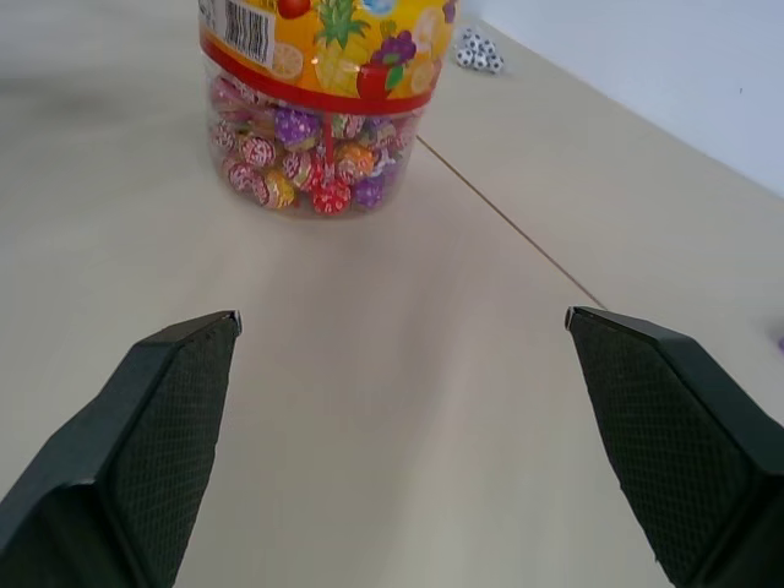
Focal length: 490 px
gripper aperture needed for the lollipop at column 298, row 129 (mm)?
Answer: 22 mm
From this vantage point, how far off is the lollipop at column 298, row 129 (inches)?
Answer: 9.7 in
